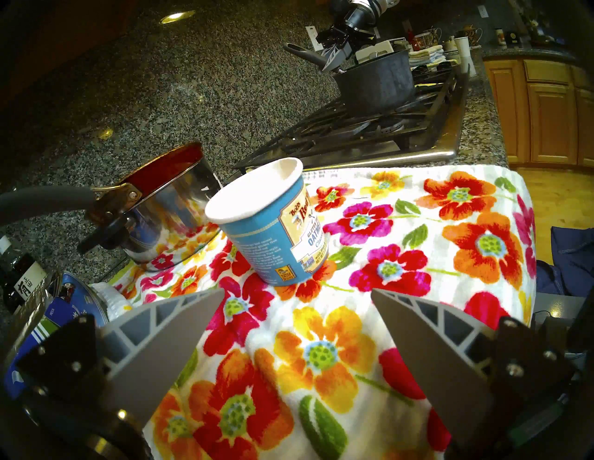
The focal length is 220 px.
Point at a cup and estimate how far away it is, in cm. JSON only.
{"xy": [265, 213], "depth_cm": 14.7}
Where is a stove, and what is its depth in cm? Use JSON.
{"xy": [421, 130], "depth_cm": 27.2}
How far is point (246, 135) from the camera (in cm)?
68.3
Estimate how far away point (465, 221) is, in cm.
16.2
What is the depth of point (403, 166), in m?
0.282
